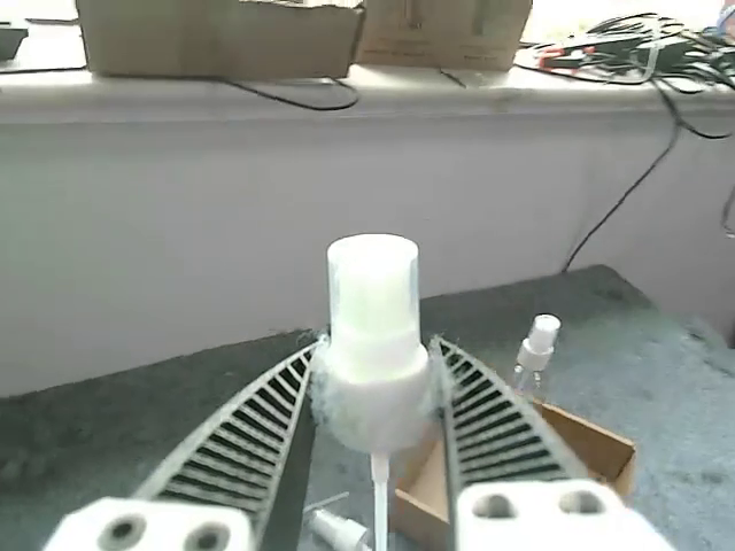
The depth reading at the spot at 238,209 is 47.7 centimeters.
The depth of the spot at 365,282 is 10.6 centimeters.
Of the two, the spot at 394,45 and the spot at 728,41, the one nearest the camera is the spot at 394,45.
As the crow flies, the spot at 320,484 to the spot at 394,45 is 39.8 centimeters.
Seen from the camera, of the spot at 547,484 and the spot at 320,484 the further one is the spot at 320,484.
